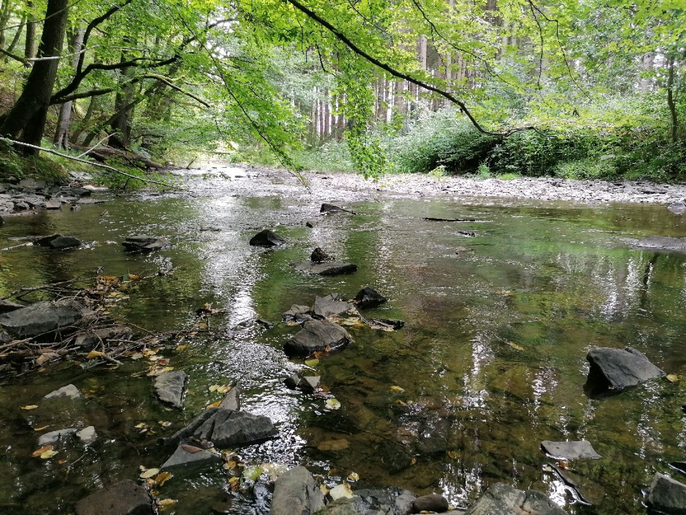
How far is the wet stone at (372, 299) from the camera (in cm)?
409.4
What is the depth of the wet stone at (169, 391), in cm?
251.4
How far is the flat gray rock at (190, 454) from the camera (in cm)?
194.6
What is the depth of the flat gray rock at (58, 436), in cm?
207.6
